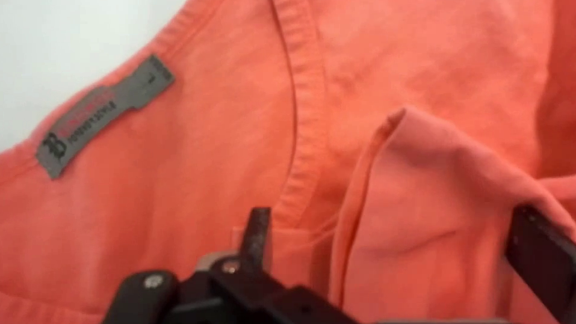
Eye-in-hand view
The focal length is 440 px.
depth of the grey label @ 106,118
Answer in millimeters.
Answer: 174 mm
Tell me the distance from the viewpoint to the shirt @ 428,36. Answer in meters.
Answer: 0.169 m
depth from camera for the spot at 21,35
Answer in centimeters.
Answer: 17.8 cm
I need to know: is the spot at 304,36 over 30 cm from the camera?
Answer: no
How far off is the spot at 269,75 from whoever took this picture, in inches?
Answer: 6.9 in
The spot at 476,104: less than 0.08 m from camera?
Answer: no
